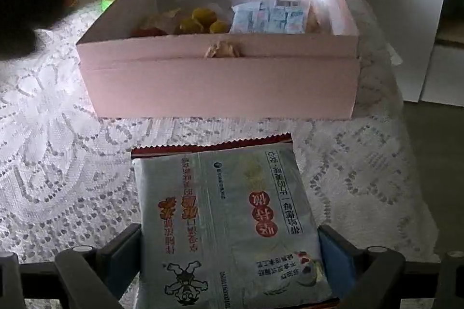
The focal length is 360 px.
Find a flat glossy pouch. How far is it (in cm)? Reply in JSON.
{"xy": [229, 231], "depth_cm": 12.6}
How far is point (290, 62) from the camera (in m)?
0.23
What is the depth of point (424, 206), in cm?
19.7
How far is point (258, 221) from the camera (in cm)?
12.8
